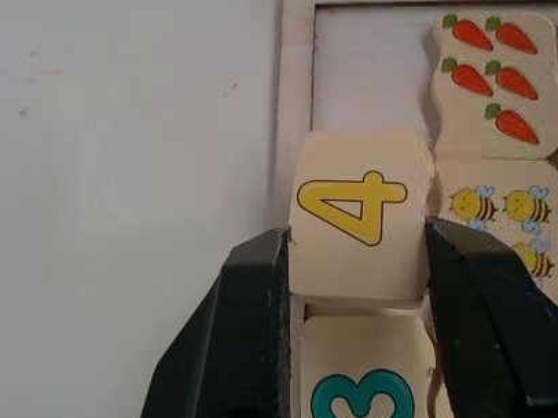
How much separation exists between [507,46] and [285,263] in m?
0.082

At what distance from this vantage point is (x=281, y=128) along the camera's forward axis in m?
0.140

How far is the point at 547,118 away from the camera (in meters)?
0.125

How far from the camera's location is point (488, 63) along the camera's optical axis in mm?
129

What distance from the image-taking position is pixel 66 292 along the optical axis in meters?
0.144

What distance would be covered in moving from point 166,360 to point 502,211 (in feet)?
0.281

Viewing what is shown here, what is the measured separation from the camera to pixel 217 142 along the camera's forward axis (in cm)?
14.4

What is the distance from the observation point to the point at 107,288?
0.142 meters

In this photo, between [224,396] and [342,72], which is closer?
[224,396]

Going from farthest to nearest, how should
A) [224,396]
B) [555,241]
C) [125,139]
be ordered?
[125,139] → [555,241] → [224,396]

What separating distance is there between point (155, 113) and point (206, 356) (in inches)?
3.73

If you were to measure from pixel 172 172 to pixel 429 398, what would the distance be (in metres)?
0.083

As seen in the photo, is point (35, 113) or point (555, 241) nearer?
point (555, 241)

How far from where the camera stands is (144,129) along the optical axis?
0.148m

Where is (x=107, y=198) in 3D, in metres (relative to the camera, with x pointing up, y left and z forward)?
(0.003, 0.045, 0.147)

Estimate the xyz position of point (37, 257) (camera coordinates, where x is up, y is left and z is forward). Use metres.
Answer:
(-0.013, 0.064, 0.148)

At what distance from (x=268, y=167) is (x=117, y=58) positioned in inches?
2.15

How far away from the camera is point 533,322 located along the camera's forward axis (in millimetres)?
67

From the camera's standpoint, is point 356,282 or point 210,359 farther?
point 356,282

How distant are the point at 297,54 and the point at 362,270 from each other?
0.222 ft

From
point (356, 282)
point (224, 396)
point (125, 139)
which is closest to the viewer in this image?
point (224, 396)

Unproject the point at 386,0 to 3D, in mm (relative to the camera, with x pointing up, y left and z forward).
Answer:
(55, -28, 139)

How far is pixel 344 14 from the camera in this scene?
143 millimetres
